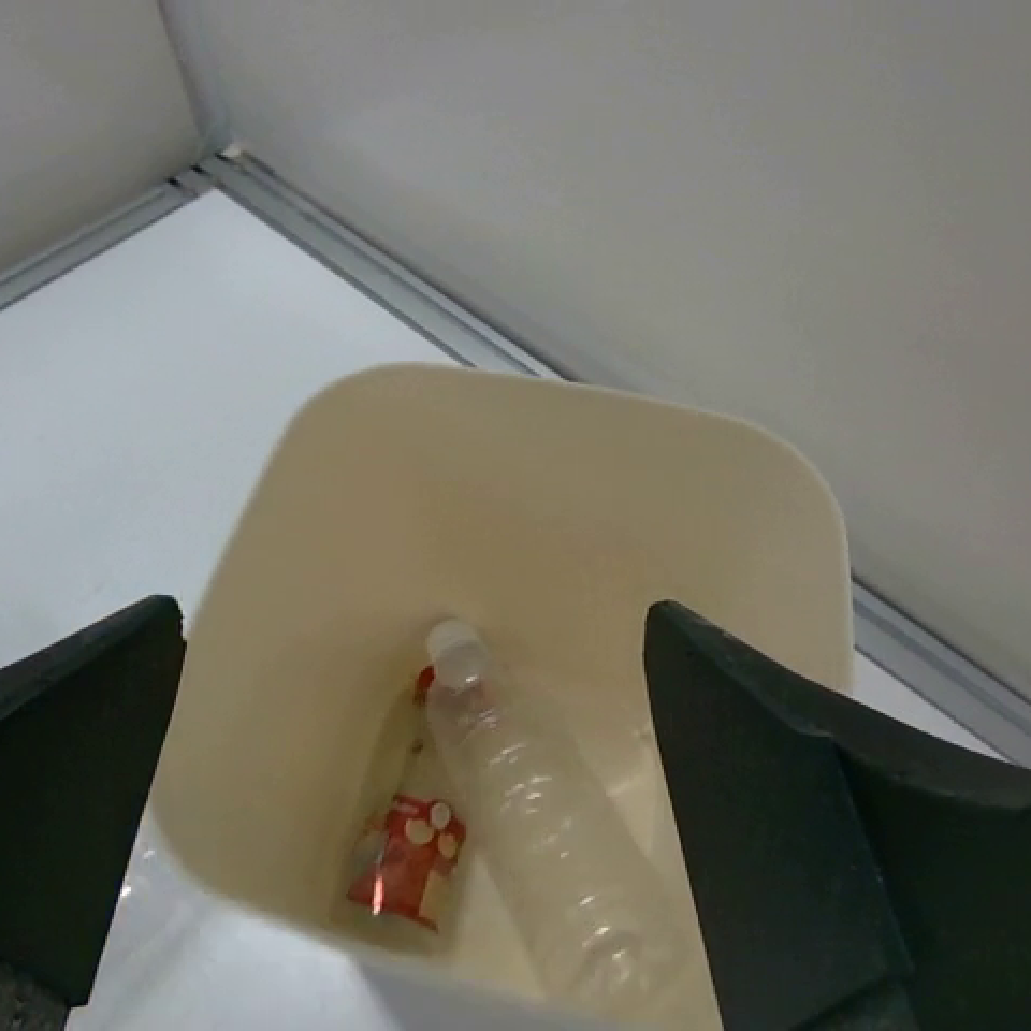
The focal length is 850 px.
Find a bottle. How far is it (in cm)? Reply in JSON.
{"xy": [583, 892], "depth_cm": 38.0}
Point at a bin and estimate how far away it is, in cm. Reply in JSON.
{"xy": [535, 510], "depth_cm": 36.4}
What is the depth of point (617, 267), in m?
0.553
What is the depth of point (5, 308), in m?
0.745
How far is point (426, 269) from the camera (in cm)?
73.5
